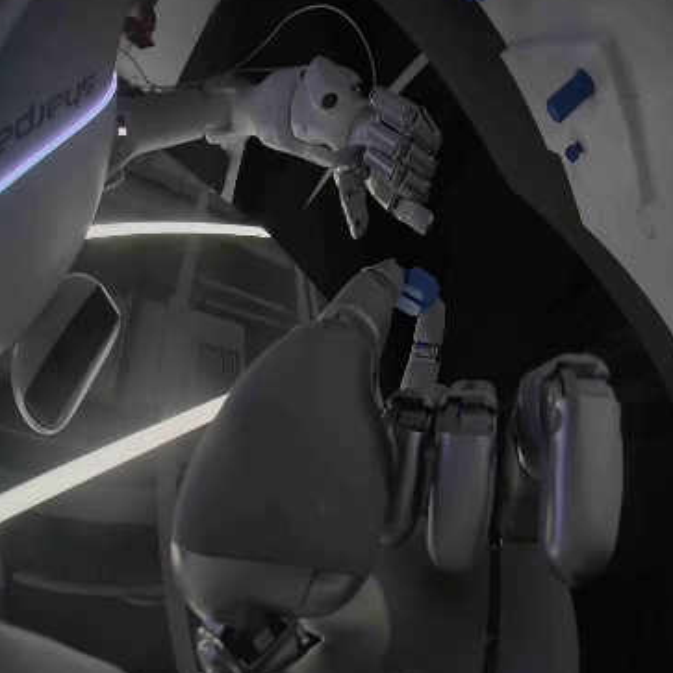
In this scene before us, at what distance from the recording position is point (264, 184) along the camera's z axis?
1.388 meters

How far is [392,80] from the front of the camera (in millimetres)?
1013

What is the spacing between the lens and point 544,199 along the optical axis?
13.62 inches

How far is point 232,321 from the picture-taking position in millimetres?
2866

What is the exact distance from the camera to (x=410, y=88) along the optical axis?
3.138 ft

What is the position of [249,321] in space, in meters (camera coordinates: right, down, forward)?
(-1.077, -0.154, 2.994)

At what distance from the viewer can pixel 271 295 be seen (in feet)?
10.174

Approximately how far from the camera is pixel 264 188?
55.19 inches

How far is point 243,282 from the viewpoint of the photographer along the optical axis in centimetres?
311.1

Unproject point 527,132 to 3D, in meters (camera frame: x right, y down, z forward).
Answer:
(0.270, -0.247, 0.253)

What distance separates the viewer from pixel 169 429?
1297 millimetres

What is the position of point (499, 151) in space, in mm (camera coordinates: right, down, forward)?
(356, -343, 431)

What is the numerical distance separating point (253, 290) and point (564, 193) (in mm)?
3247
